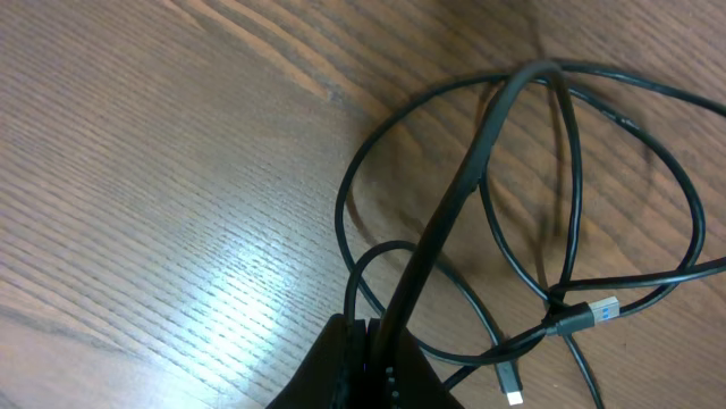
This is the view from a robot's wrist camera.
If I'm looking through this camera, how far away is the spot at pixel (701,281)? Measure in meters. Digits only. 0.230
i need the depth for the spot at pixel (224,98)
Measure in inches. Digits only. 8.0
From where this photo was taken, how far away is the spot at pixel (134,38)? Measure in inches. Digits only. 7.8
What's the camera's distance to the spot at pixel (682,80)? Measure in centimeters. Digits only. 21.6
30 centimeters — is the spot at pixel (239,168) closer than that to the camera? yes
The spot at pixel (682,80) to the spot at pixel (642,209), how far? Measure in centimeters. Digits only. 7.9
